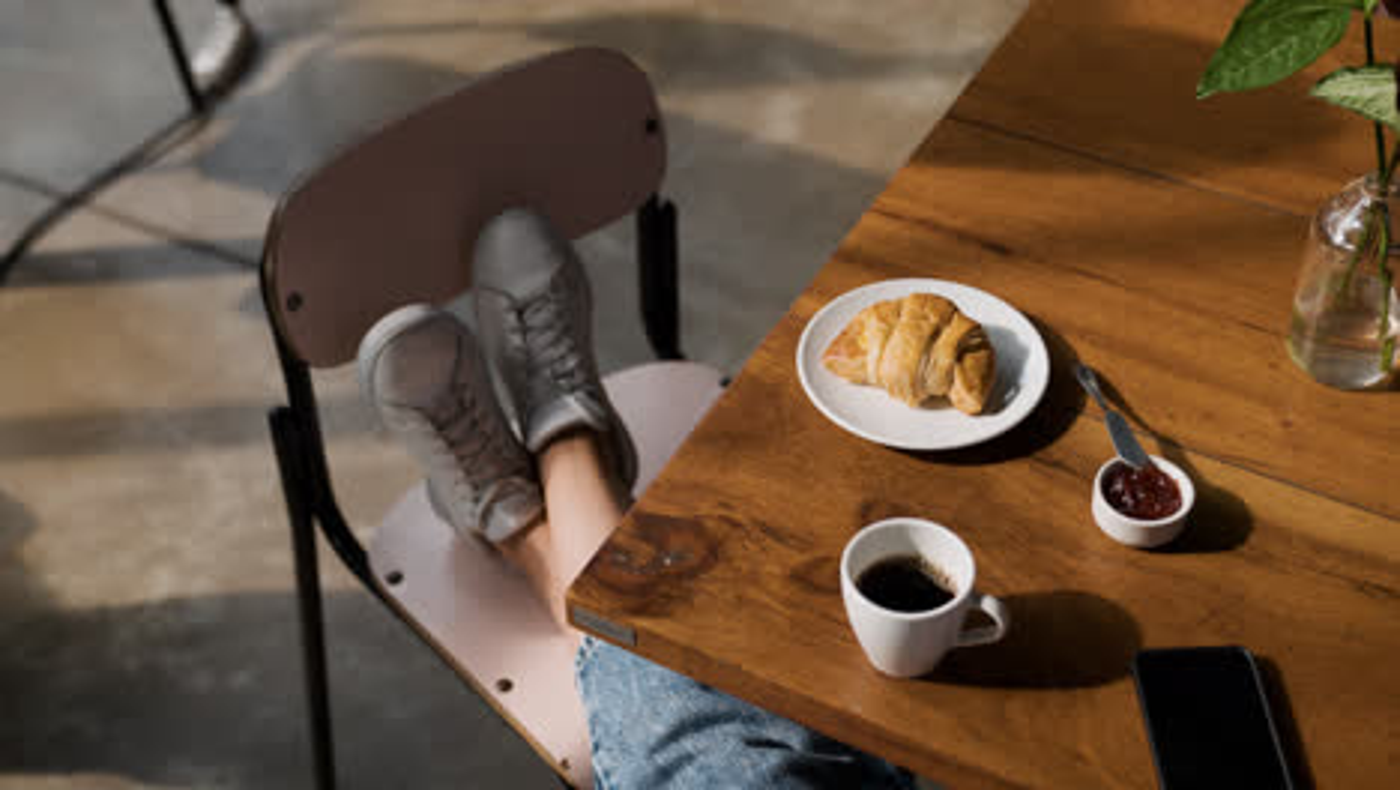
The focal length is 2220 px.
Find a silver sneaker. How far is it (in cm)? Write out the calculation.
Location: (545, 336)
Opposite edges: (498, 216), (626, 489)
Apparent span = √((626 - 498)² + (489 - 216)²) = 302 px
Physical span ≈ 27.9 cm
Distance = focal length · physical span / apparent span = 2220 · 27.9 / 302 = 205.1 cm
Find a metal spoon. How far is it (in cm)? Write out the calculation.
Location: (1114, 423)
Opposite edges: (1075, 363), (1141, 468)
Apparent span = √((1141 - 1075)² + (468 - 363)²) = 124 px
Physical span ≈ 9.1 cm
Distance = focal length · physical span / apparent span = 2220 · 9.1 / 124 = 162.9 cm
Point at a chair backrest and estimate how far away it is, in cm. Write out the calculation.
Location: (456, 190)
Opposite edges: (264, 300), (650, 85)
Apparent span = √((650 - 264)² + (300 - 85)²) = 442 px
Physical span ≈ 38.0 cm
Distance = focal length · physical span / apparent span = 2220 · 38.0 / 442 = 190.9 cm
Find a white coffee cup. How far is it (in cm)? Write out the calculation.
Location: (916, 626)
Opposite edges: (866, 528), (952, 647)
Apparent span = √((952 - 866)² + (647 - 528)²) = 147 px
Physical span ≈ 10.1 cm
Distance = focal length · physical span / apparent span = 2220 · 10.1 / 147 = 152.5 cm
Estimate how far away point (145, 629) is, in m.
2.539
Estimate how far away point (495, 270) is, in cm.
199.1
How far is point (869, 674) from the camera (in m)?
1.553
